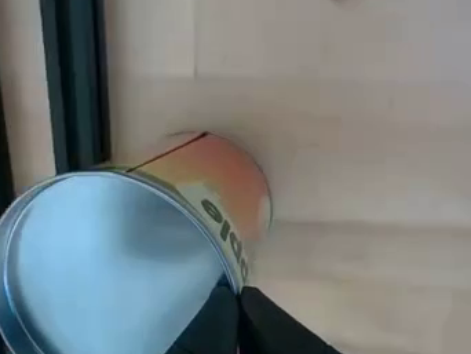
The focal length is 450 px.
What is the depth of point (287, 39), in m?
0.185
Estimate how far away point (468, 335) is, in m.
0.215
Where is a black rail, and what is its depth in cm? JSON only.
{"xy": [77, 73], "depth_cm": 19.1}
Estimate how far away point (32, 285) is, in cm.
13.7
